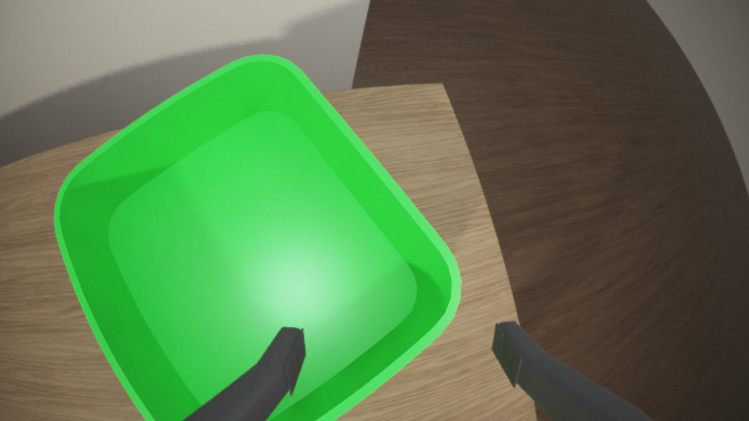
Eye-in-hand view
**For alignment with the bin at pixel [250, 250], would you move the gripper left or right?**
I'm going with left.

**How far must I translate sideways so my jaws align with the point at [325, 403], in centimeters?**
Probably 4.4 cm left.

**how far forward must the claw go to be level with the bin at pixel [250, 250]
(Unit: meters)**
Approx. 0.151 m.

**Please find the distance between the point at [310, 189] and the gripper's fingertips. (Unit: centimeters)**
The fingertips are 20.4 cm from the point at [310, 189].

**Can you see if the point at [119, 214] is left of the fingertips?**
Yes

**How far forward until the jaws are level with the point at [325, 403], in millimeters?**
61 mm ahead.

